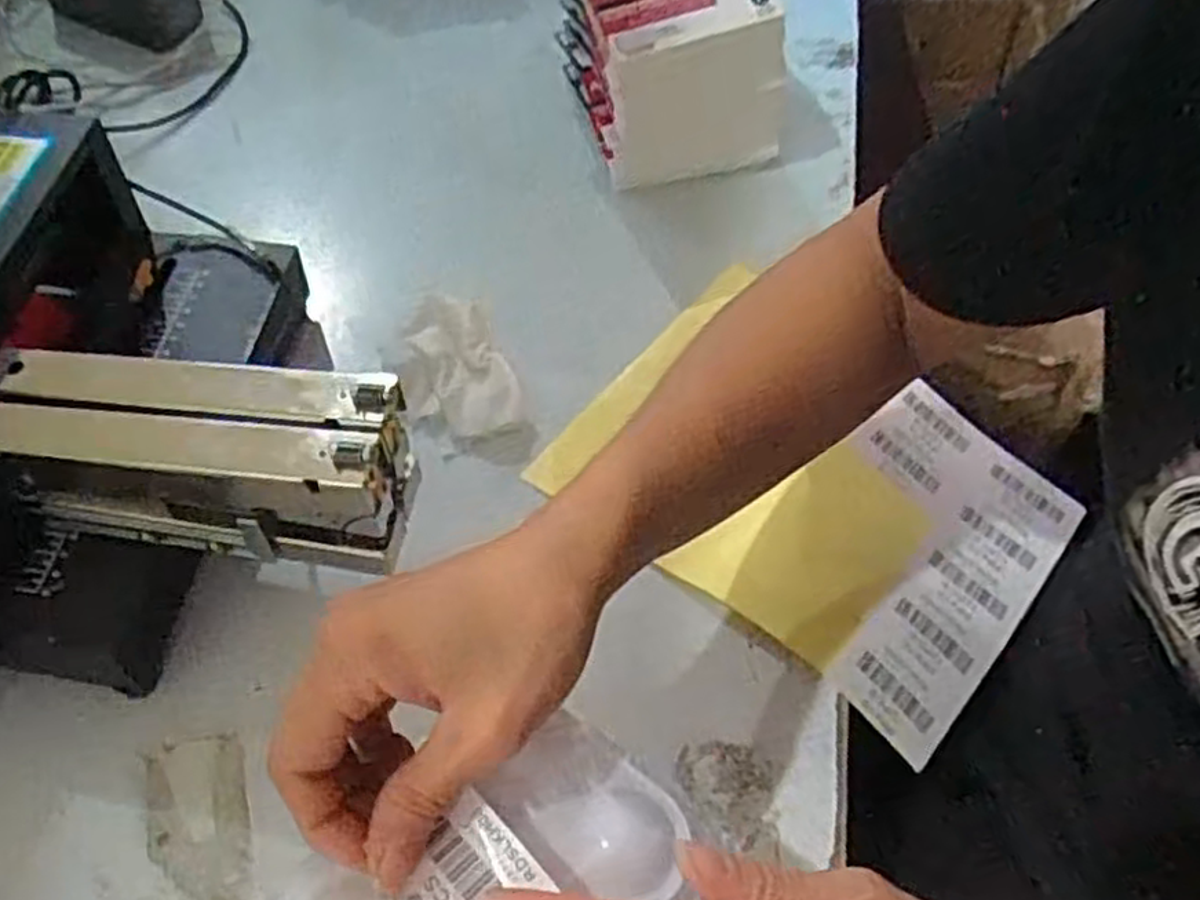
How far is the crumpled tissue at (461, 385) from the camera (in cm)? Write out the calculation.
Opposite edges: (433, 296), (480, 450)
Actual span ≈ 9.0 cm
Span in the image = √((480 − 433)² + (450 − 296)²) = 161 px
Focal length ≈ 920 px
Depth = focal length × actual span ÷ span in the image = 920 × 9.0 ÷ 161 = 51.4 cm
